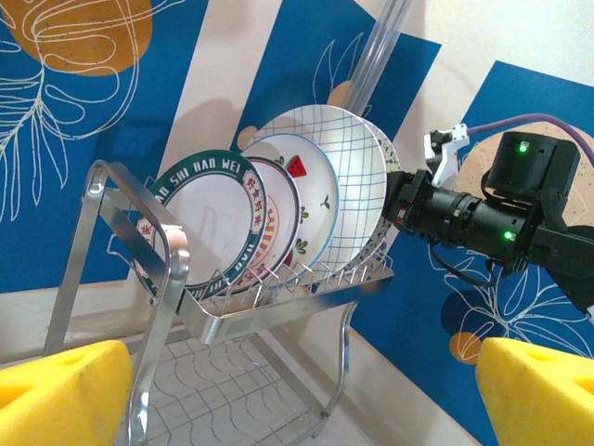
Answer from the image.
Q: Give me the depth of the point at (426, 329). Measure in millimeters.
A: approximately 731 mm
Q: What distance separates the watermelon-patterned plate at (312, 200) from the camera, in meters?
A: approximately 0.452 m
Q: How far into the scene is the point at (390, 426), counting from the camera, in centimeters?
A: approximately 77.5 cm
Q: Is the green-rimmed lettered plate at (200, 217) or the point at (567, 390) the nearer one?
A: the point at (567, 390)
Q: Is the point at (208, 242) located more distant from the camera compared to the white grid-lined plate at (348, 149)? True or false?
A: false
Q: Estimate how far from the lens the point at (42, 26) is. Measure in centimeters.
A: approximately 40.7 cm
